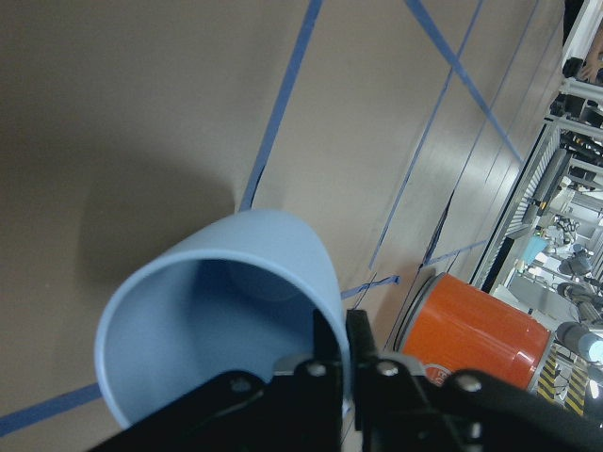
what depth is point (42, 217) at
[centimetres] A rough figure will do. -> 14 centimetres.
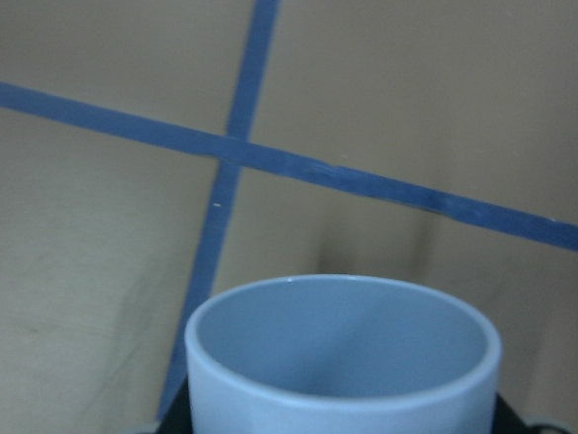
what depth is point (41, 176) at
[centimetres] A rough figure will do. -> 19 centimetres.
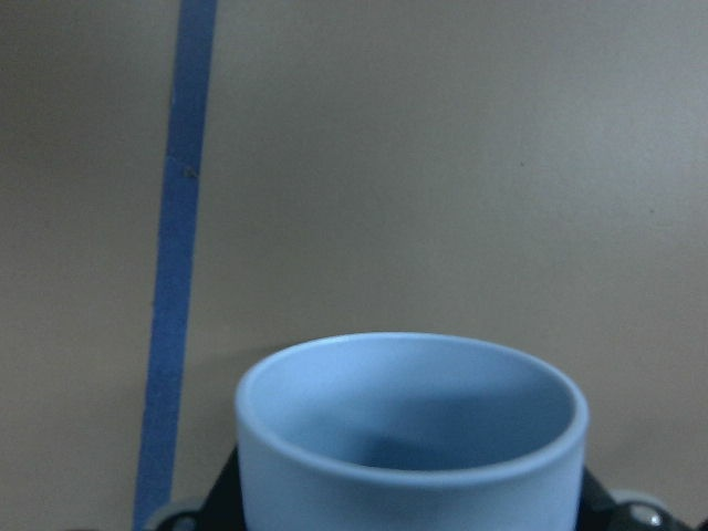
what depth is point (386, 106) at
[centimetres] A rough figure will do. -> 16 centimetres.
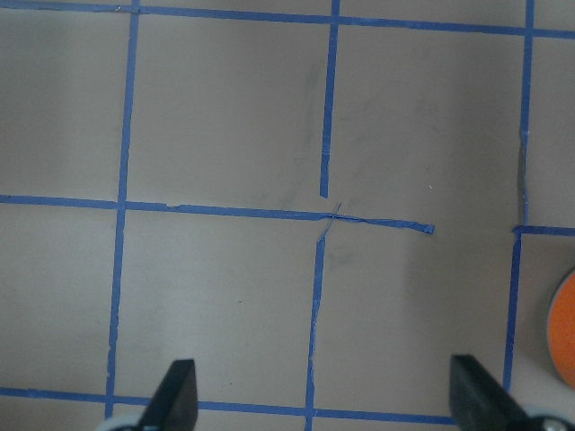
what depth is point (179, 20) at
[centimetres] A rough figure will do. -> 51 centimetres.
